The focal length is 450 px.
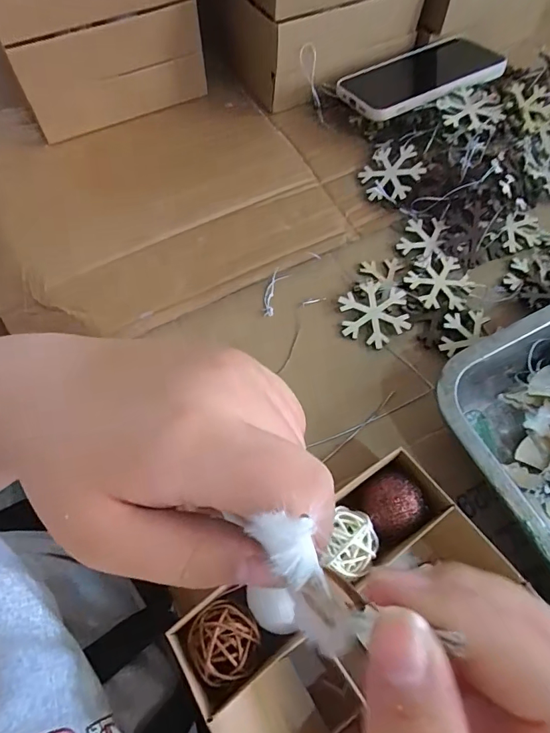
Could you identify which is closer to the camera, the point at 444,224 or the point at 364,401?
the point at 364,401

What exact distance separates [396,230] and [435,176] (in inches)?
2.21

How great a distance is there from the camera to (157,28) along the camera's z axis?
380mm

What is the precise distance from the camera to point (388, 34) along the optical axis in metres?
0.42

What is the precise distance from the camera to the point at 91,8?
34.4cm

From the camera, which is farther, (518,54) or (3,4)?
(518,54)

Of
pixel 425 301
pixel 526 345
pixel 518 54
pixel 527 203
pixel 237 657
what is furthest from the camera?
pixel 518 54

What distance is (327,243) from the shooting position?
1.244 feet

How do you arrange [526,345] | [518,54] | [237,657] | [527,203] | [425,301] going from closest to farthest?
1. [237,657]
2. [526,345]
3. [425,301]
4. [527,203]
5. [518,54]

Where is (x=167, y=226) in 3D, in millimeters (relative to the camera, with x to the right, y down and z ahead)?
(-90, -117, 373)

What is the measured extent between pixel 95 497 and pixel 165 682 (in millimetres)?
263

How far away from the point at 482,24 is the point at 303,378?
404 mm

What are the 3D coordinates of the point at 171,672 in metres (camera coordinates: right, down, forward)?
(-0.073, 0.215, 0.313)

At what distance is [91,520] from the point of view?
0.382 ft

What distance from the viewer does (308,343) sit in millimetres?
344

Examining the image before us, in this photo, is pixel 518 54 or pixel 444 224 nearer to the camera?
pixel 444 224

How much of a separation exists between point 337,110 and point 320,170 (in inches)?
2.56

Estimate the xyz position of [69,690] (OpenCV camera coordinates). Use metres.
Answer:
(-0.100, 0.159, 0.218)

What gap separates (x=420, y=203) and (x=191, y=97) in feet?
0.82

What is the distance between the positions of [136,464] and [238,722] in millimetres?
172

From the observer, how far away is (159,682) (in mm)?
301

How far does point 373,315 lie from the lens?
0.35m

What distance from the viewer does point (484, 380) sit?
311 millimetres
